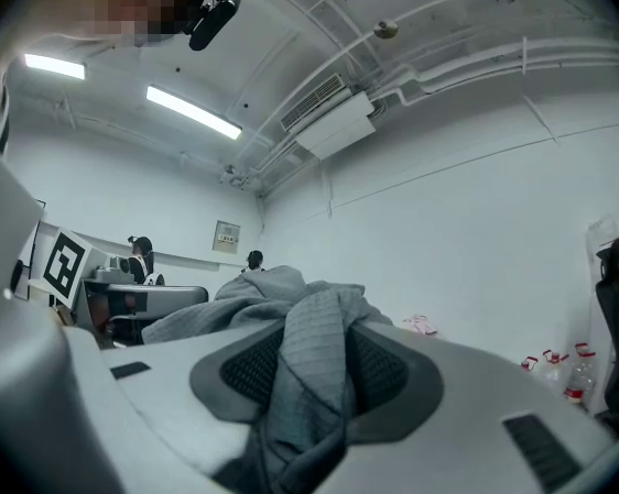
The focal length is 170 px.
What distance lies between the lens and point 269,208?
3.455 m

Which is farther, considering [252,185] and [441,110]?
[252,185]

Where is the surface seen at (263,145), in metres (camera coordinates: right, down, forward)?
(-0.756, -1.634, 2.381)

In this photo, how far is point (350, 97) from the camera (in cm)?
133.3

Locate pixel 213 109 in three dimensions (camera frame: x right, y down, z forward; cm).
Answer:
(-144.9, -199.8, 180.2)

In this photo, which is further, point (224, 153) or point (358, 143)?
point (224, 153)

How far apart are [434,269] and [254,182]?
3303mm

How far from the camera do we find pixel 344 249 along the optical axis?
6.471 ft

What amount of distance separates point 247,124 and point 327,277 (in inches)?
99.00

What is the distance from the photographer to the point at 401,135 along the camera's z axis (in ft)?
5.280

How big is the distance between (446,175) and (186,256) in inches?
145.16

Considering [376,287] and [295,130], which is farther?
[295,130]

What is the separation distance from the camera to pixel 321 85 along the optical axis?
128.3 centimetres

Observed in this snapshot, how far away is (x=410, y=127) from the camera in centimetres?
152.8

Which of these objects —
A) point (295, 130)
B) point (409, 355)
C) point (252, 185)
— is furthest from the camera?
point (252, 185)

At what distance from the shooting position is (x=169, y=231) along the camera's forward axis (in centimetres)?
228.1

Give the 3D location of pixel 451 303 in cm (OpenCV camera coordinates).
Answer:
(116.0, 48.6, 109.6)

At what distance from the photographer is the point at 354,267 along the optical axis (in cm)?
183.5

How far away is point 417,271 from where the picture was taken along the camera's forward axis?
1347mm

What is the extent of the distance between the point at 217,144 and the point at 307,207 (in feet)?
6.360

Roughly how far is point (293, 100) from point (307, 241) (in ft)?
6.600

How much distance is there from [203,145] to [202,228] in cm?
146.5

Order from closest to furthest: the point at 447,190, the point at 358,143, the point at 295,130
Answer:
1. the point at 447,190
2. the point at 295,130
3. the point at 358,143
